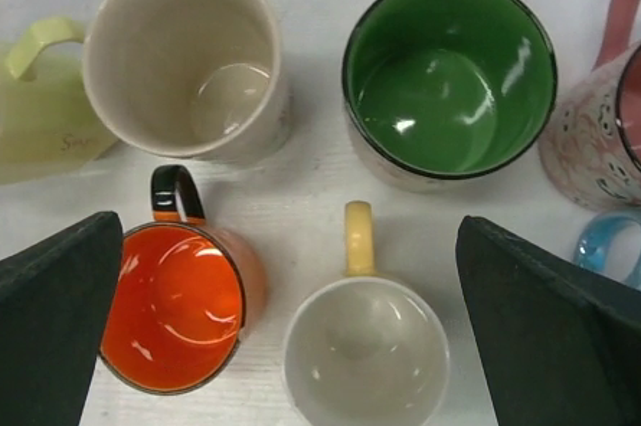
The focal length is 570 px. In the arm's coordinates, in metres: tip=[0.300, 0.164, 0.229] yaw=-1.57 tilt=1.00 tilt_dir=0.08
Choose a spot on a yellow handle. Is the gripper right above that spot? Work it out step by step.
Yellow handle: at (58, 29)
Going straight down, the gripper lands at: (335, 228)
Error right in the image ≈ -0.130 m
Error up in the image ≈ 0.097 m
Image right, in the arm's axes = (cos(yaw), sin(yaw)) = (cos(-1.57), sin(-1.57)) = (0.001, -1.000)
Image up, in the arm's axes = (-sin(yaw), cos(yaw)) = (1.000, 0.001)
Move = error right × image right + error up × image up = -0.130 × (0.001, -1.000) + 0.097 × (1.000, 0.001) = (0.097, 0.130) m
New position = tip + move = (0.300, 0.164) + (0.097, 0.130) = (0.397, 0.294) m
Distance to move = √(0.097² + 0.130²) = 0.162 m
Lined up (within 0.02 m)? 0.162 ≥ 0.02, so no
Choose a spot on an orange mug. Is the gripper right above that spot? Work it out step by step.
Orange mug: at (192, 287)
Going straight down, the gripper lands at: (335, 228)
Error right in the image ≈ -0.094 m
Error up in the image ≈ -0.039 m
Image right, in the arm's axes = (cos(yaw), sin(yaw)) = (cos(-1.57), sin(-1.57)) = (0.001, -1.000)
Image up, in the arm's axes = (-sin(yaw), cos(yaw)) = (1.000, 0.001)
Move = error right × image right + error up × image up = -0.094 × (0.001, -1.000) + (-0.039) × (1.000, 0.001) = (-0.039, 0.094) m
New position = tip + move = (0.300, 0.164) + (-0.039, 0.094) = (0.261, 0.258) m
Distance to move = √((-0.039)² + 0.094²) = 0.102 m
Lined up (within 0.02 m)? 0.102 ≥ 0.02, so no
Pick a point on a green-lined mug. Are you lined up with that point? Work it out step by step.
Green-lined mug: at (448, 72)
Going straight down, the gripper lands at: (335, 228)
Error right in the image ≈ 0.075 m
Error up in the image ≈ 0.100 m
Image right, in the arm's axes = (cos(yaw), sin(yaw)) = (cos(-1.57), sin(-1.57)) = (0.001, -1.000)
Image up, in the arm's axes = (-sin(yaw), cos(yaw)) = (1.000, 0.001)
Move = error right × image right + error up × image up = 0.075 × (0.001, -1.000) + 0.100 × (1.000, 0.001) = (0.100, -0.075) m
New position = tip + move = (0.300, 0.164) + (0.100, -0.075) = (0.400, 0.089) m
Distance to move = √(0.100² + (-0.075)²) = 0.125 m
Lined up (within 0.02 m)? 0.125 ≥ 0.02, so no
